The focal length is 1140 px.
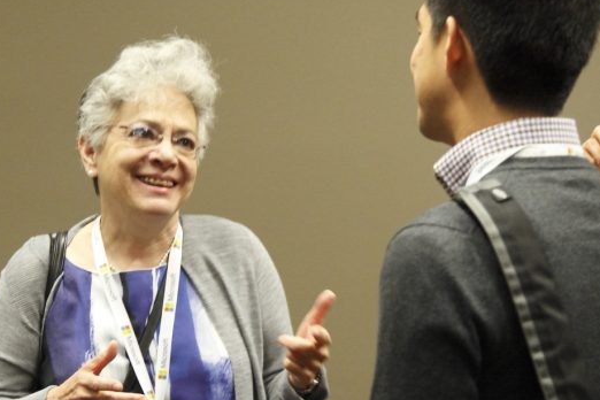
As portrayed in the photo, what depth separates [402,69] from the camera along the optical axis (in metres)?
3.76

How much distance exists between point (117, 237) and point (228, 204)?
1303 mm

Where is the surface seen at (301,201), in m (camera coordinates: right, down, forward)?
(0.01, 0.01, 3.75)

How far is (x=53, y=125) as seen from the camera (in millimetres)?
3644

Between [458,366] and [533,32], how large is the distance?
438 millimetres

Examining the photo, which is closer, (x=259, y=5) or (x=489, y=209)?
(x=489, y=209)

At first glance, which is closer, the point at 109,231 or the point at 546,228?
the point at 546,228

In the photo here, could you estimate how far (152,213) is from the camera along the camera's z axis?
2364mm

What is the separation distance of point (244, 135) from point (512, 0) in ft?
7.61

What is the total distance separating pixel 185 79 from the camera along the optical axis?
8.17 ft

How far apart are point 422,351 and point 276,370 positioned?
44.0 inches

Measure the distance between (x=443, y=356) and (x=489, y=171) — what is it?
0.26 metres

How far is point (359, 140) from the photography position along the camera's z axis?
3.77 meters

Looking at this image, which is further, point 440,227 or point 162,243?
point 162,243

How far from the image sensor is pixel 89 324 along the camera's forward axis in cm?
231

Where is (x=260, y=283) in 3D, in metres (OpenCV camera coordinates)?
(-0.08, 0.18, 2.44)

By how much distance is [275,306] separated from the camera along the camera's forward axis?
2.45 m

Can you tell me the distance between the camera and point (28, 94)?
11.9 feet

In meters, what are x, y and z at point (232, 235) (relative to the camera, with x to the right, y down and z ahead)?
(-0.15, 0.08, 2.50)

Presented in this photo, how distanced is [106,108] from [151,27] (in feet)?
4.18

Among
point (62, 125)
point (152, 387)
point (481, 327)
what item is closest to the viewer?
point (481, 327)

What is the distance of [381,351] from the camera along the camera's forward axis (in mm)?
1362

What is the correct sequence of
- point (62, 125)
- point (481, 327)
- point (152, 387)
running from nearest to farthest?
point (481, 327) → point (152, 387) → point (62, 125)
